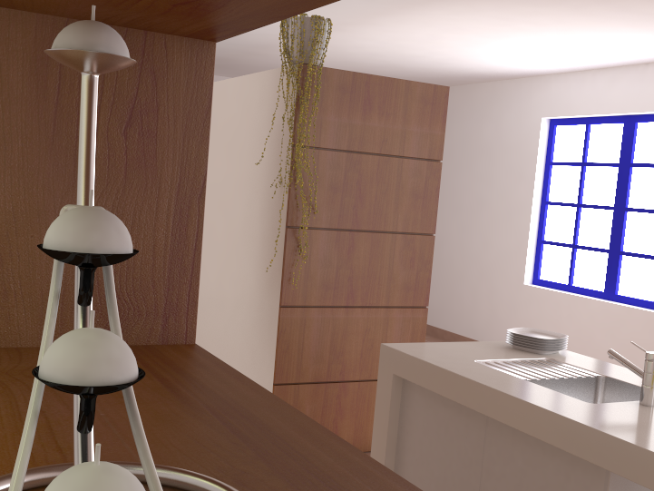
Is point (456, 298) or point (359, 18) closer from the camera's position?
point (359, 18)

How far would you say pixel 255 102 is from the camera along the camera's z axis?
4.40 m

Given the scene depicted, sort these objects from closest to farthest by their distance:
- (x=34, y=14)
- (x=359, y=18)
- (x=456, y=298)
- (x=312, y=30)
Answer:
(x=34, y=14) → (x=312, y=30) → (x=359, y=18) → (x=456, y=298)

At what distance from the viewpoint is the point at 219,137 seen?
4.85 m

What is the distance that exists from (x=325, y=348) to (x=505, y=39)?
2.64m

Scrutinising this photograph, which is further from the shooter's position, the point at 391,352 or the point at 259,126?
the point at 259,126

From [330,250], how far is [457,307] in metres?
3.95

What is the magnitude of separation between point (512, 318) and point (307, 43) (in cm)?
402

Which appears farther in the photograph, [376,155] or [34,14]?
[376,155]

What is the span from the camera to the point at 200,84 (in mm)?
691

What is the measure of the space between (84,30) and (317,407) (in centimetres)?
392

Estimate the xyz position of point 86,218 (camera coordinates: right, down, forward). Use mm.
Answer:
(-100, -11, 332)

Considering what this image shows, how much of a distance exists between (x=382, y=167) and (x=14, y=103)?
11.9 feet

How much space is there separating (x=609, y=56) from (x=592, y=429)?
4.21 metres

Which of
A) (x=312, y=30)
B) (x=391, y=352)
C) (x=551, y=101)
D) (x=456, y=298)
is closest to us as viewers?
(x=391, y=352)

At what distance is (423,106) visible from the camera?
169 inches

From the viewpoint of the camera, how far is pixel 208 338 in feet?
16.1

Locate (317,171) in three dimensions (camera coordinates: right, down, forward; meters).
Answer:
(-0.05, -0.37, 4.03)

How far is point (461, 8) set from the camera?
471 cm

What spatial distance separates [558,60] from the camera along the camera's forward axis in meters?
6.15

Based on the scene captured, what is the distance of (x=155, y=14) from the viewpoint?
0.59 meters

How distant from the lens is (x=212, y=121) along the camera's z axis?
16.3 ft

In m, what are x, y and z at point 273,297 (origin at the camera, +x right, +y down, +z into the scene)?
(-0.27, 0.26, 4.10)
